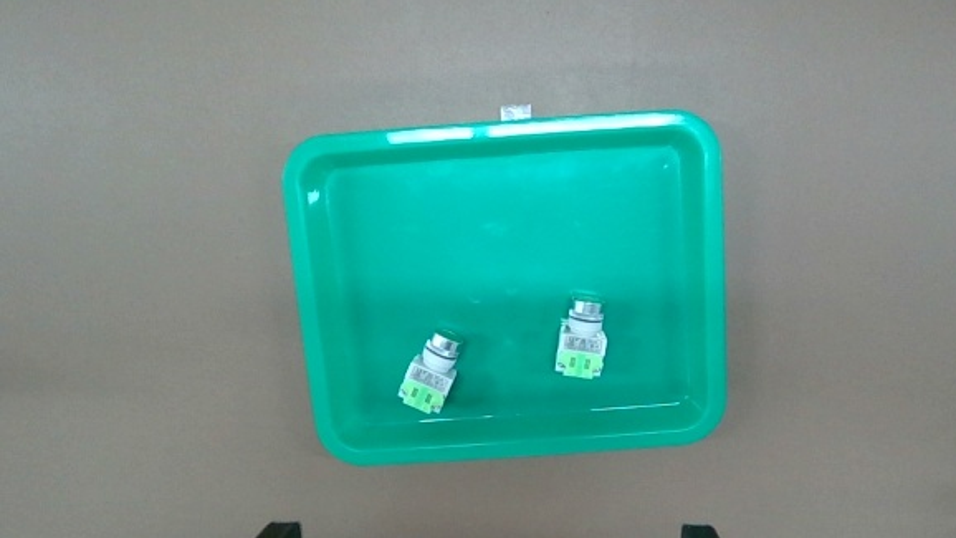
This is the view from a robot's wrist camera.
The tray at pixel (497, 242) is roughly 33.4 cm across.
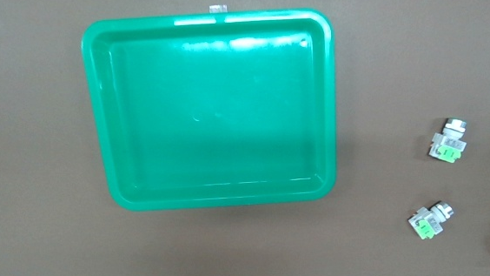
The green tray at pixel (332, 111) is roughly 33.4 cm across.
